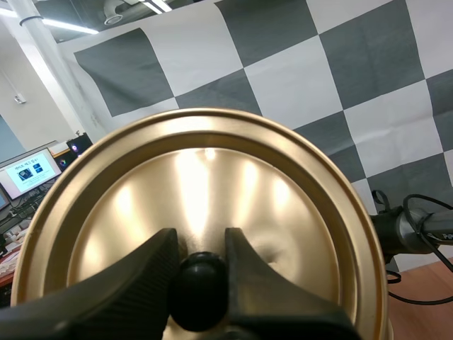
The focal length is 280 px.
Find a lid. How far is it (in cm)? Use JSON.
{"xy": [197, 171], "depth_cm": 14.8}
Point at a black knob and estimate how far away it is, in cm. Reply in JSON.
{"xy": [199, 288], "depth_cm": 11.1}
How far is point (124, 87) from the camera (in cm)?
58.8
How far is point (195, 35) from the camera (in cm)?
55.6
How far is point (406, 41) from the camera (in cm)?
51.0
